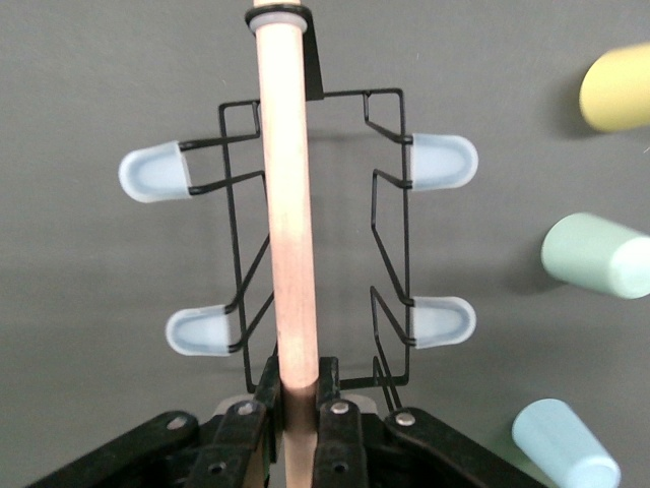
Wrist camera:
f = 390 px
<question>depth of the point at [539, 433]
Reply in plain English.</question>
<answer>In this image, the depth of the point at [539, 433] is roughly 43.0 centimetres.</answer>
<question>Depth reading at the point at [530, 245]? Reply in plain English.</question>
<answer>The point at [530, 245] sits 42.1 centimetres from the camera.</answer>
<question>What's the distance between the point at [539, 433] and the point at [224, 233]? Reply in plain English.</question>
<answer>A string stretched from the point at [539, 433] to the point at [224, 233] would measure 40.2 centimetres.</answer>
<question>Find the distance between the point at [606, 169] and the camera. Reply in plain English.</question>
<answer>The range from the camera to the point at [606, 169] is 41.3 centimetres.</answer>
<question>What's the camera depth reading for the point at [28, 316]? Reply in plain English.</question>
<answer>The camera depth at the point at [28, 316] is 38.0 centimetres.</answer>
